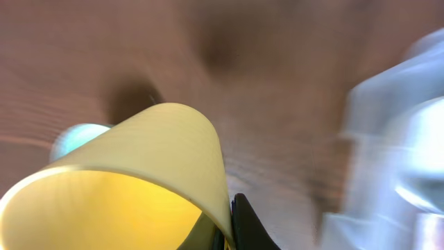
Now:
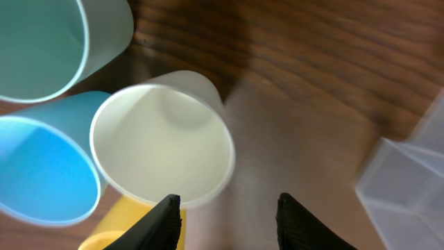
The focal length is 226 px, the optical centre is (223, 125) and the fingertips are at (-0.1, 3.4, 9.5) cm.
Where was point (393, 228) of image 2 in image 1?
out of view
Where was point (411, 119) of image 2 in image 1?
[338, 195]
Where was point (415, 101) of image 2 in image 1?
[335, 183]
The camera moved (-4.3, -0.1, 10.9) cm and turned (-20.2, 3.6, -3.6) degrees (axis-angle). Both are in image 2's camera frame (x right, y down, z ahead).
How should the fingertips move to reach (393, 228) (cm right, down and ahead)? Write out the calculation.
In image 1: out of view, so can't triangulate
Depth by eye ≈ 24.4 cm
Right of the camera ≈ 18.5 cm
Down from the camera ≈ 11.3 cm
Offset = (right, down, depth) - fingertips = (18.5, 11.3, 24.4) - (-0.1, 3.4, 9.5) = (18.6, 7.9, 14.9) cm
Is that point where the fingertips would close? no
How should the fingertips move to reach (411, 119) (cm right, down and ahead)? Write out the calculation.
In image 1: (338, 195)
Lens distortion: small
Corrected for the turn = (338, 195) rotated by (20.2, -3.6, 3.6) degrees = (314, 119)
Disparity in x = 314 - 411 = -97 px
Pixels from centre = 314 - 223 = 91 px
Depth = (focal length * move right - pixels from centre * move ahead) / disparity = (226 * (-4.3) - 91 * 10.9) / (-97) = (-971.8 - 991.9) / (-97) = -1963.7 / (-97) = 20.2 cm
Right of the camera ≈ 17.0 cm
Down from the camera ≈ -0.6 cm
Offset = (right, down, depth) - fingertips = (17.0, -0.6, 20.2) - (-0.1, 3.4, 9.5) = (17.1, -4.0, 10.7) cm
Is that point where the fingertips would close? no
